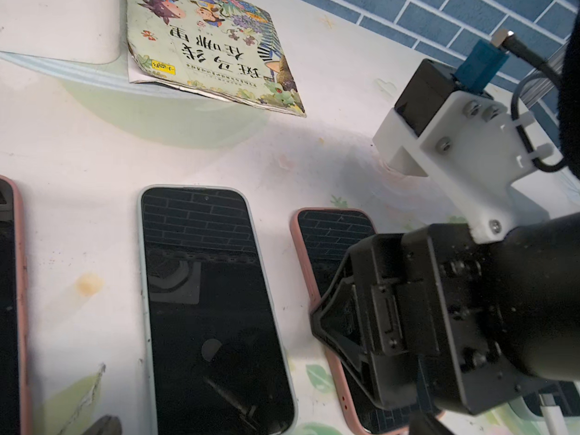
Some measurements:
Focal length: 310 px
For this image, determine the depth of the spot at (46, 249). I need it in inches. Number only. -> 6.1
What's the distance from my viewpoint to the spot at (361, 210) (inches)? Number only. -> 10.6
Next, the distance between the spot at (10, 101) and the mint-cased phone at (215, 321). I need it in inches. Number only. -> 7.4
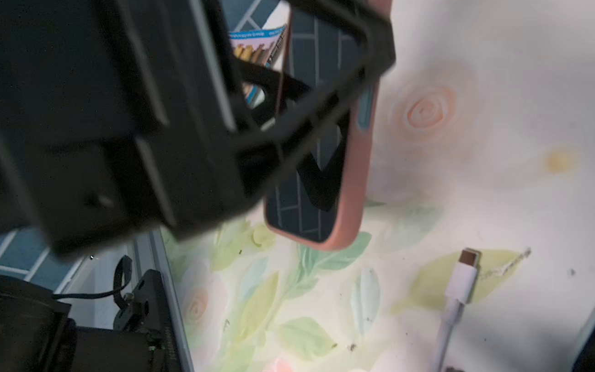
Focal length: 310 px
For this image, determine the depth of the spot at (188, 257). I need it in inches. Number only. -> 12.5
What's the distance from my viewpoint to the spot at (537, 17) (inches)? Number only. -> 6.3
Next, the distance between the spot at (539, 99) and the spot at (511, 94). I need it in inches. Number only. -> 0.6
